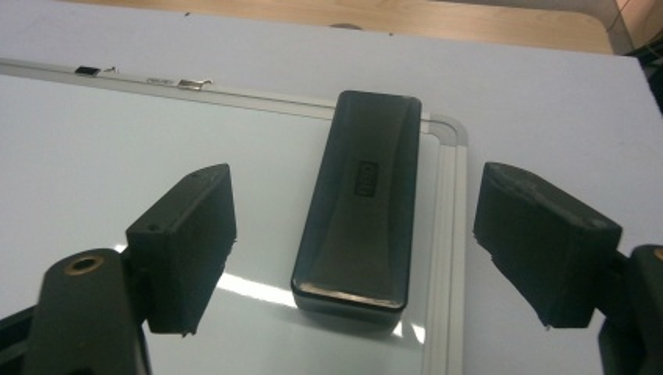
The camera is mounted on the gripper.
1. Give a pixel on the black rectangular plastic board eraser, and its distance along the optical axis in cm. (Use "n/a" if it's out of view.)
(x=360, y=203), 16.6 cm
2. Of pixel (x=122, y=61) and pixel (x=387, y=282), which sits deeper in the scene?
pixel (x=122, y=61)
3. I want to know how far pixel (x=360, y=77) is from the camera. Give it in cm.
27.5 cm
